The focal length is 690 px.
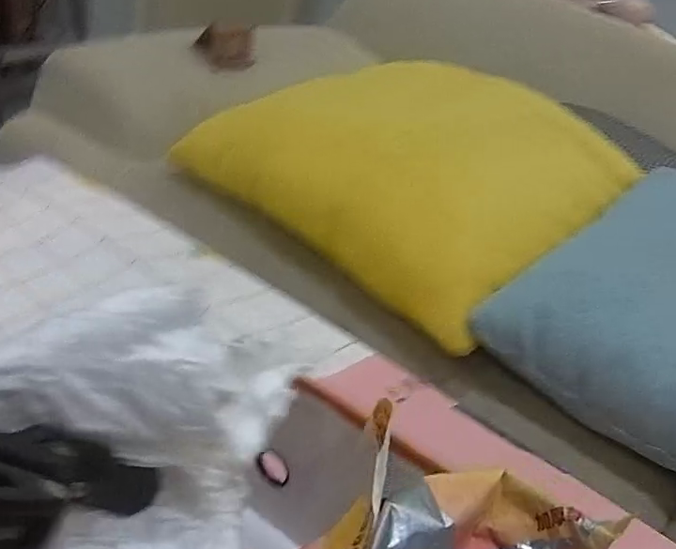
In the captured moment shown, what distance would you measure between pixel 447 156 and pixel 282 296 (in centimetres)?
21.7

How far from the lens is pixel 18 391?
0.166m

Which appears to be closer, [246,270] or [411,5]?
[246,270]

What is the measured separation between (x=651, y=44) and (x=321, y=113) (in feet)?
2.380

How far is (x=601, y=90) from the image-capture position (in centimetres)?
112.9

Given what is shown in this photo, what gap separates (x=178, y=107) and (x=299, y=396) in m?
0.681

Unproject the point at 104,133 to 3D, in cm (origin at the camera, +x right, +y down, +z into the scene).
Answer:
(-30.9, -19.7, 89.7)

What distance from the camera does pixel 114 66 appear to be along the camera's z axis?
95.2cm

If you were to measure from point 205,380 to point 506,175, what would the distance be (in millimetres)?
536

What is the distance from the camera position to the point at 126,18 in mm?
2411

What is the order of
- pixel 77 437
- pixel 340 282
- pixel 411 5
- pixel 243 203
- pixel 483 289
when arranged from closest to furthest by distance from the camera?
1. pixel 77 437
2. pixel 483 289
3. pixel 340 282
4. pixel 243 203
5. pixel 411 5

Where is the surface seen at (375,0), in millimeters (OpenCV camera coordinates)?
(70, -570, 1376)

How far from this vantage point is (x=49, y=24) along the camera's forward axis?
7.651ft

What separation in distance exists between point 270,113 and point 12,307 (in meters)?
0.352

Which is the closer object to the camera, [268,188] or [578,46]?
[268,188]

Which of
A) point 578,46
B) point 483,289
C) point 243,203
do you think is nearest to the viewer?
point 483,289

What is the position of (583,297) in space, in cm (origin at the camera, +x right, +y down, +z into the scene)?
(19.1, 1.4, 52.7)

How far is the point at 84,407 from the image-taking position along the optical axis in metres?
0.174

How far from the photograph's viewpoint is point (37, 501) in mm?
131

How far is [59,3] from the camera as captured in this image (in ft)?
7.466

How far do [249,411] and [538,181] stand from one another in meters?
0.543

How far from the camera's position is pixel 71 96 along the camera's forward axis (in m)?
0.944

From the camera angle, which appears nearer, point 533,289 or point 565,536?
point 565,536
